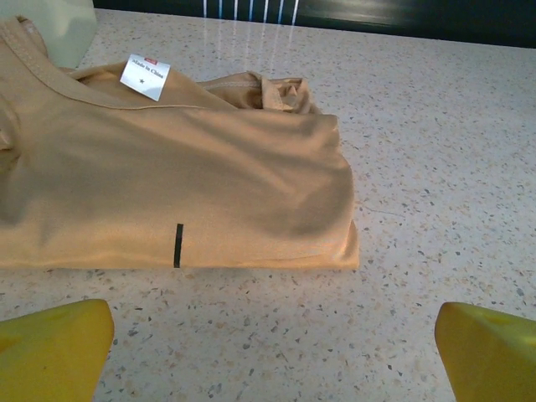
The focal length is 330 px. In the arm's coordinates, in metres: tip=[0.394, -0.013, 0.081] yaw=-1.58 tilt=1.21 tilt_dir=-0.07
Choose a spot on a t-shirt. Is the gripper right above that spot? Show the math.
T-shirt: at (209, 184)
Going straight down, the gripper lands at: (249, 380)
Error right in the picture ≈ -0.028 m
Error up in the picture ≈ 0.081 m
Picture right, in the arm's axes = (cos(yaw), sin(yaw)) = (cos(-1.58), sin(-1.58)) = (-0.009, -1.000)
Picture up, in the arm's axes = (-sin(yaw), cos(yaw)) = (1.000, -0.009)
Move = error right * picture right + error up * picture up = -0.028 * (-0.009, -1.000) + 0.081 * (1.000, -0.009) = (0.081, 0.027) m
Goal = tip + move = (0.394, -0.013) + (0.081, 0.027) = (0.475, 0.014) m
Length of the move = sqrt(0.081^2 + 0.027^2) = 0.085 m
Lined up (within 0.02 m)? 0.085 >= 0.02, so no
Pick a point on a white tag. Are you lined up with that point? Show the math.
White tag: at (145, 72)
Going straight down, the gripper lands at: (249, 380)
Error right in the picture ≈ -0.082 m
Error up in the picture ≈ 0.164 m
Picture right, in the arm's axes = (cos(yaw), sin(yaw)) = (cos(-1.58), sin(-1.58)) = (-0.009, -1.000)
Picture up, in the arm's axes = (-sin(yaw), cos(yaw)) = (1.000, -0.009)
Move = error right * picture right + error up * picture up = -0.082 * (-0.009, -1.000) + 0.164 * (1.000, -0.009) = (0.165, 0.081) m
Goal = tip + move = (0.394, -0.013) + (0.165, 0.081) = (0.559, 0.068) m
Length of the move = sqrt(0.165^2 + 0.081^2) = 0.184 m
Lined up (within 0.02 m)? 0.184 >= 0.02, so no
